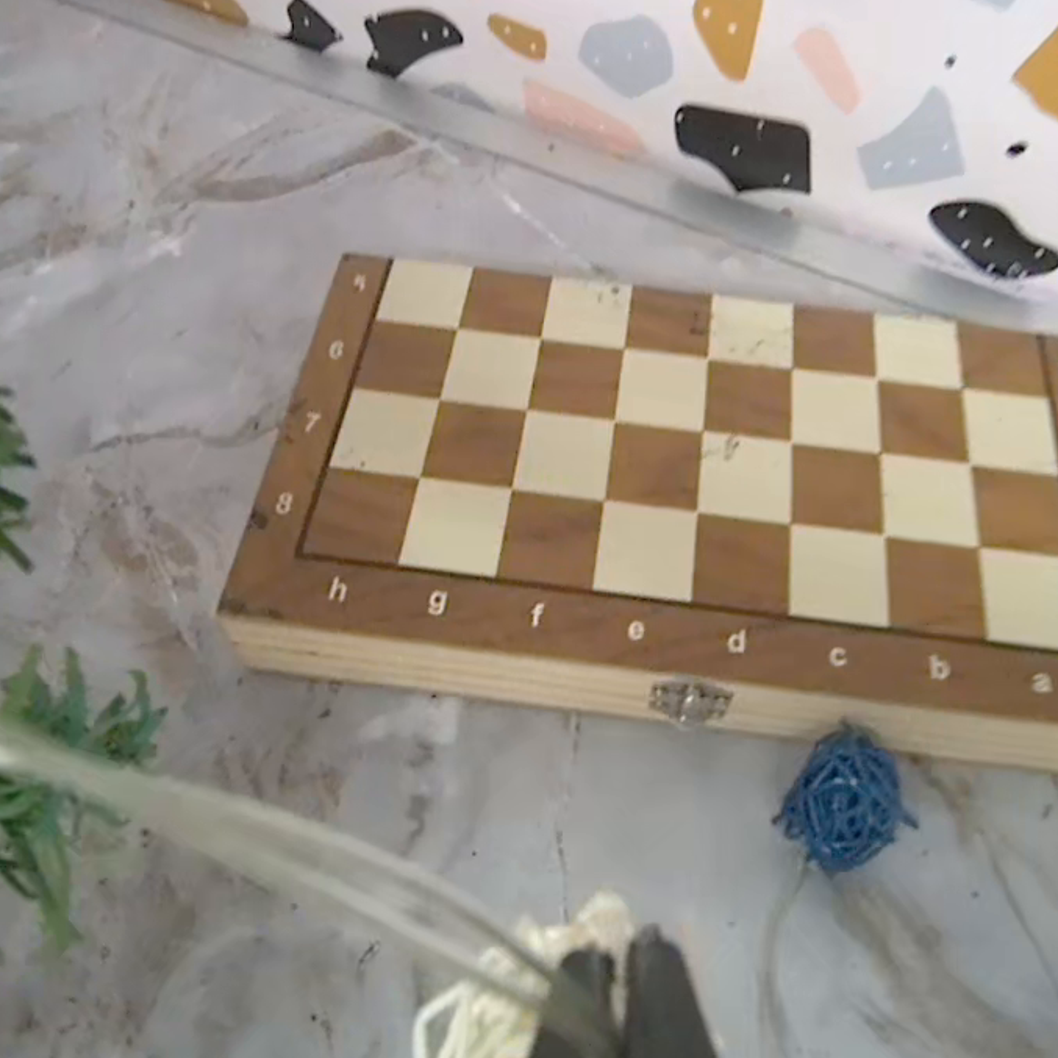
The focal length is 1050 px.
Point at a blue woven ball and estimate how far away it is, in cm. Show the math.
Location: (839, 797)
Opposite edges: (797, 845), (894, 757)
Apparent size = √((894 - 797)² + (845 - 757)²) = 131 px
Actual size ≈ 3.3 cm
Depth = focal length · actual size / apparent size = 1050 · 3.3 / 131 = 26.5 cm
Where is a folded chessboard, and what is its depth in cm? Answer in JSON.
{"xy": [700, 497], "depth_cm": 28.9}
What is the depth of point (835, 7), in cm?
36.2
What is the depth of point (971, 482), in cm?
29.6
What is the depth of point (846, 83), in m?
0.380
